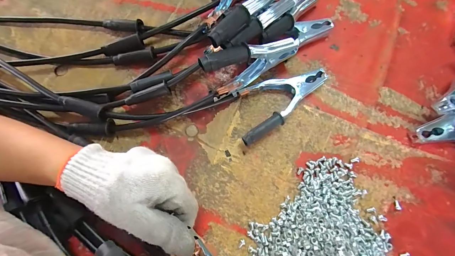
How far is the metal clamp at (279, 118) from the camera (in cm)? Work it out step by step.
Edges: (244, 144), (323, 69)
Actual size ≈ 15.7 cm
Size in the image = √((323 - 244)² + (144 - 69)²) = 109 px
Focal length ≈ 230 px
Depth = focal length × actual size / size in the image = 230 × 15.7 / 109 = 33.1 cm
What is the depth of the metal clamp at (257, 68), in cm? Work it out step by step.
Edges: (206, 71), (299, 45)
Actual size ≈ 12.9 cm
Size in the image = √((299 - 206)² + (71 - 45)²) = 97 px
Depth = focal length × actual size / size in the image = 230 × 12.9 / 97 = 30.6 cm
